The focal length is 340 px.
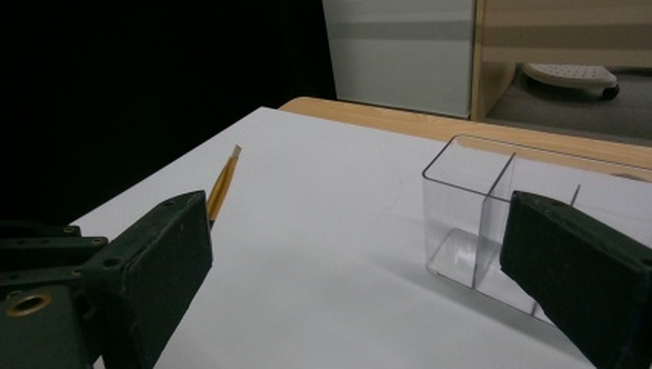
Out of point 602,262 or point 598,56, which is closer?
point 602,262

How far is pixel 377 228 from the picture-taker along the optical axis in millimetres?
334

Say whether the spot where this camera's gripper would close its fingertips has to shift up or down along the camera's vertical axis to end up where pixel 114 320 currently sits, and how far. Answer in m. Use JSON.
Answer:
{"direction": "down", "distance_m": 0.018}

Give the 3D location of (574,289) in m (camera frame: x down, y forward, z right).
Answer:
(0.023, 0.073, 0.055)

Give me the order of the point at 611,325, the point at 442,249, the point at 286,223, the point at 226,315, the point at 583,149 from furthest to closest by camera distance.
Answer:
the point at 583,149 → the point at 286,223 → the point at 226,315 → the point at 442,249 → the point at 611,325

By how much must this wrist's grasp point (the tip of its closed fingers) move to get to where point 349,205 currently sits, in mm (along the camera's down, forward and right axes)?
(17, 257, 18)

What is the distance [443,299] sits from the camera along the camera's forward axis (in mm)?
260

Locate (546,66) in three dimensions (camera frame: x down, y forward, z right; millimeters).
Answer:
(-570, 1611, 1075)

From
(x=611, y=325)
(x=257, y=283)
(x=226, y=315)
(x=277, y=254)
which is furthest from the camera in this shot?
(x=277, y=254)

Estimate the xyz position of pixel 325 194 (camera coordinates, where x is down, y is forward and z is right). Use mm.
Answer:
(12, 395, 0)

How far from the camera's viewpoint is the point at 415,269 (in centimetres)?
28.6

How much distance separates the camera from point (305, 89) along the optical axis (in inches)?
61.65

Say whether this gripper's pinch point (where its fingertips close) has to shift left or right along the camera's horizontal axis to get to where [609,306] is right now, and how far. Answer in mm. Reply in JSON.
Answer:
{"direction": "right", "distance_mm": 47}

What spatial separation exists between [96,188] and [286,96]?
895 mm

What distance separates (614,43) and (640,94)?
0.611 meters

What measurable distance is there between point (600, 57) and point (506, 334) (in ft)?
4.237

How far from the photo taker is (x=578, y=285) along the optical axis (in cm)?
7.1

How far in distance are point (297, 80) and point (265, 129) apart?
1.052 metres

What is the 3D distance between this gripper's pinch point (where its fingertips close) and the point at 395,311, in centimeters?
18.0

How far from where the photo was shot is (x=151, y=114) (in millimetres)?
1056

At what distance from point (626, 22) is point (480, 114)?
0.560m

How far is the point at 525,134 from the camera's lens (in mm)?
443

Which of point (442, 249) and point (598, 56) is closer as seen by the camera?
point (442, 249)

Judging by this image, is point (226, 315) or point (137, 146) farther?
point (137, 146)

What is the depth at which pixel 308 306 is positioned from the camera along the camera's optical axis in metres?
0.278

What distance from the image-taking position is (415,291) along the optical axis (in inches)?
10.64

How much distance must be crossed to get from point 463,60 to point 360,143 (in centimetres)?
110.9
